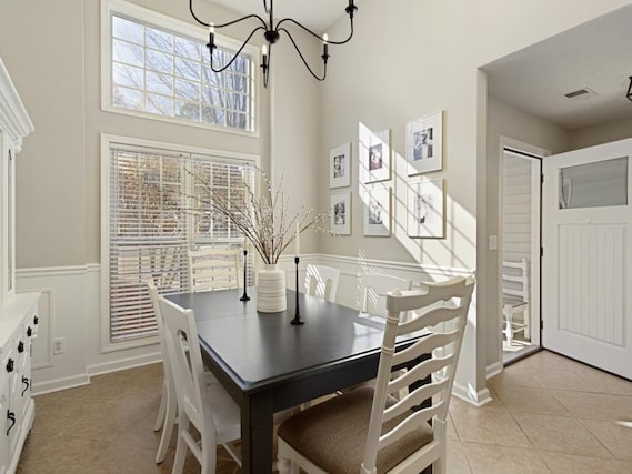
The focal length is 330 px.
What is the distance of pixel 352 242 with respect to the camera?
3674mm

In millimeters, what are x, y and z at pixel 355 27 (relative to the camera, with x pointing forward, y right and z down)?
(3552, 432, -2270)

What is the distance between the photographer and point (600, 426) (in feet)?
7.10

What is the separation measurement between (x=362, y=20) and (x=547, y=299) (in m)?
3.54

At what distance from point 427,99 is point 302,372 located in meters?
2.50

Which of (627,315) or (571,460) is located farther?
(627,315)

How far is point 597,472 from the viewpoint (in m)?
1.75

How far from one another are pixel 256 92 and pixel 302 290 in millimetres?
2332

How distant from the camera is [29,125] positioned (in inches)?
81.0

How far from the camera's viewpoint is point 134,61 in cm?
313

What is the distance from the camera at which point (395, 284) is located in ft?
8.99

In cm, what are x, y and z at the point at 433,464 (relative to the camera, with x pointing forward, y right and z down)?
(133, 47, 92)

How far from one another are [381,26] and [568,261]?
9.82 feet

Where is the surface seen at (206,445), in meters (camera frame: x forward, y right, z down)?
(1.29, -0.44, 0.83)

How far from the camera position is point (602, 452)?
1.91 meters

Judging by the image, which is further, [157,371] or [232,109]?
[232,109]

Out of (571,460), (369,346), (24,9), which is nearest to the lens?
(369,346)

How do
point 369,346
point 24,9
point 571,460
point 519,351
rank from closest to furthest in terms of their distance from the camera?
point 369,346 < point 571,460 < point 24,9 < point 519,351

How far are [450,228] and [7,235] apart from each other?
9.73 feet

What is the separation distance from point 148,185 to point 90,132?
2.04 feet

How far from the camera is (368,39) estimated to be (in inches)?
134

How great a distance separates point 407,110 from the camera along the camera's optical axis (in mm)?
2967

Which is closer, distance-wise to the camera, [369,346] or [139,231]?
[369,346]
